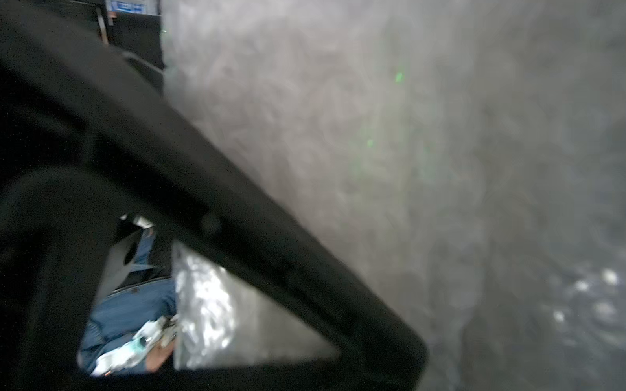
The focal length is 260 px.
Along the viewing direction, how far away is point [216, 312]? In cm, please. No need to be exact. 7 centimetres
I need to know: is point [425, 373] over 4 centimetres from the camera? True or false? True
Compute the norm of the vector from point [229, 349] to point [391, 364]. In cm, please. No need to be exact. 4 centimetres
